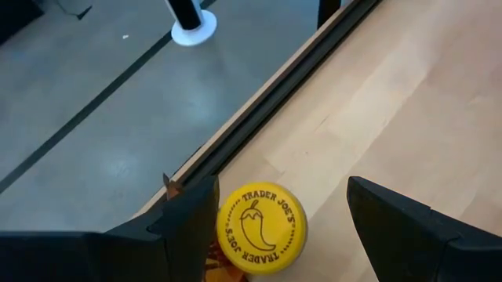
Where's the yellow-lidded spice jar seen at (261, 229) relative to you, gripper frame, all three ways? Travel 0.6 cm to the left, 3.2 cm down and 1.2 cm forward.
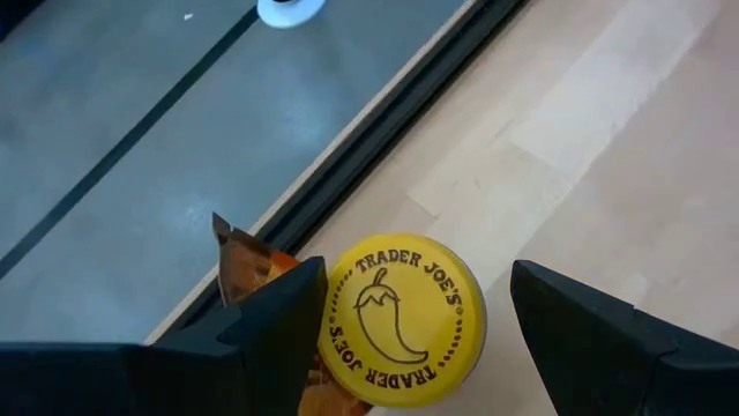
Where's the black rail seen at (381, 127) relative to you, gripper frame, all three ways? Travel 0.5 cm to the left, 2.5 cm up and 13.6 cm forward.
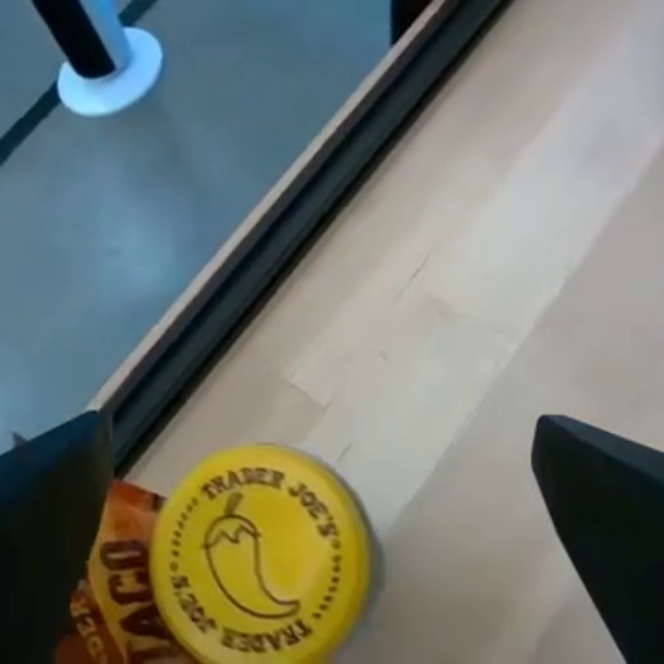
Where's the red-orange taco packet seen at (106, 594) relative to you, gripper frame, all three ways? Travel 4.5 cm to the left, 5.1 cm down and 1.6 cm forward.
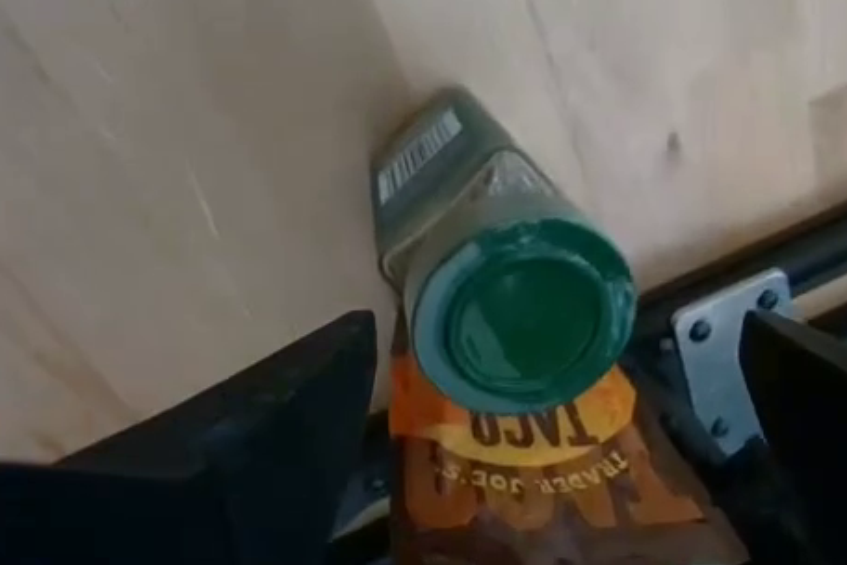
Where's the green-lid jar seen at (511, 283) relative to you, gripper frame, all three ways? Travel 1.0 cm to the left, 0.7 cm up and 0.8 cm forward.
